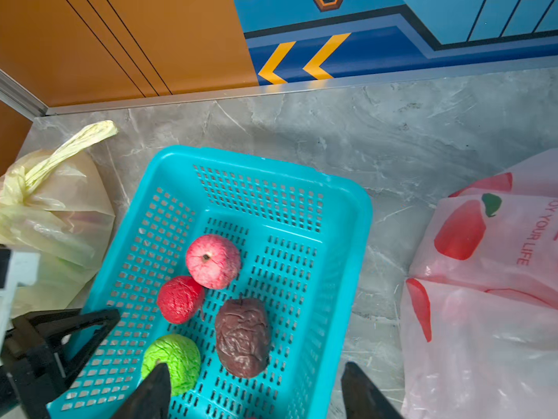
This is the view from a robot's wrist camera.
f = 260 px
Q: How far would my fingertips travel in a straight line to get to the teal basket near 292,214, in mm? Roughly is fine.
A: 254 millimetres.
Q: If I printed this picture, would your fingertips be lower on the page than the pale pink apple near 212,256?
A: Yes.
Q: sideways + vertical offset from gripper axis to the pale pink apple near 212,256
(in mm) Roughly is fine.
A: 56 millimetres to the left / 84 millimetres down.
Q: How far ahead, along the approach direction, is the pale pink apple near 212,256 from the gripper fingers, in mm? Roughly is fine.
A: 211 millimetres.
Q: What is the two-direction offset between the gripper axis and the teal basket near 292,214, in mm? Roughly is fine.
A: 44 millimetres to the right / 46 millimetres down.
